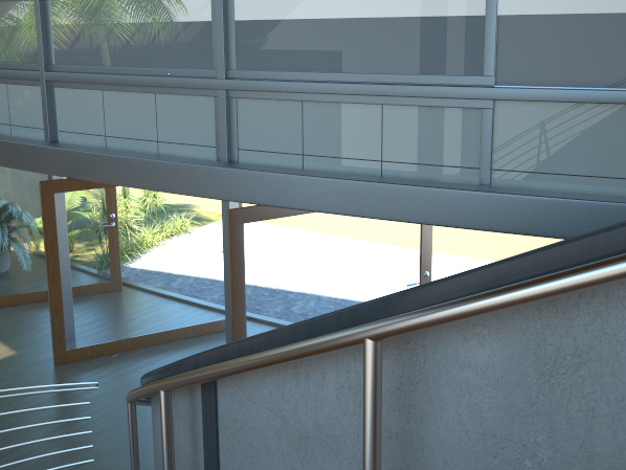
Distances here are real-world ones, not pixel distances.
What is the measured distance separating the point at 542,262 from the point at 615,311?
144 millimetres

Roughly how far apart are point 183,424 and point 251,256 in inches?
196

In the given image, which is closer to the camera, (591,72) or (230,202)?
(591,72)

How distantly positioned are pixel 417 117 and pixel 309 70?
41.3 inches

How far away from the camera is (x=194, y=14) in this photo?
8310 millimetres

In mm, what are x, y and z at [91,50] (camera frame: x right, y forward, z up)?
(-2213, 9209, 1841)

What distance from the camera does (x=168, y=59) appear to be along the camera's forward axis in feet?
28.2

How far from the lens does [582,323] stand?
1642 mm

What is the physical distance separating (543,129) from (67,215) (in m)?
4.98

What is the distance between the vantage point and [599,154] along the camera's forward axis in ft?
22.1

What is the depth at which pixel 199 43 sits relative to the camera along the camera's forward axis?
8340 millimetres

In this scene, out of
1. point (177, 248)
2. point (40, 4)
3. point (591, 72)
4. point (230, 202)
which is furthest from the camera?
point (177, 248)

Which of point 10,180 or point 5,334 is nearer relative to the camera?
point 5,334

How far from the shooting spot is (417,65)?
7252 mm

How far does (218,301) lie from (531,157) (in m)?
4.75

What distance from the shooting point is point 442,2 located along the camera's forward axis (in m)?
7.05

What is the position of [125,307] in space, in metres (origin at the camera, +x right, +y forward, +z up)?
(-2.04, 10.01, -0.79)

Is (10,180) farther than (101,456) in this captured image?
Yes

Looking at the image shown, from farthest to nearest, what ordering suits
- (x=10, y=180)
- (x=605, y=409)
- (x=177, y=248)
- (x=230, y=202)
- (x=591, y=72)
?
(x=10, y=180), (x=177, y=248), (x=230, y=202), (x=591, y=72), (x=605, y=409)

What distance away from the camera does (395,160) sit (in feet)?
24.6

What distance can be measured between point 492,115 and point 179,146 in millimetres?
3112

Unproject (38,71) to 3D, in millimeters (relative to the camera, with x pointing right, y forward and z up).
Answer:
(-2908, 9725, 1728)

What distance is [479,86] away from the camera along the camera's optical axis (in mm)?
7000
